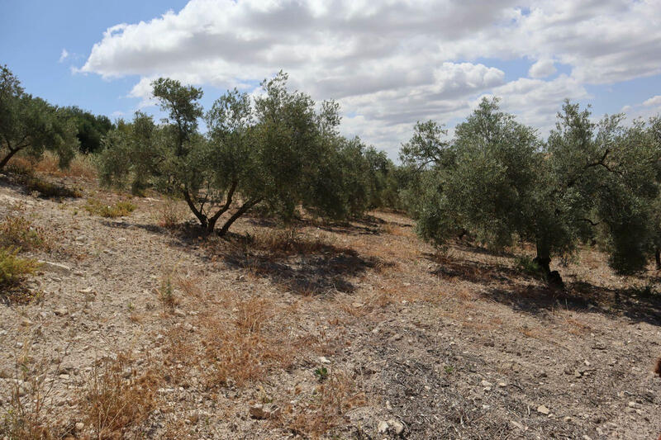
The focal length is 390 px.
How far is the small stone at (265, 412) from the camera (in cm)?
460.2
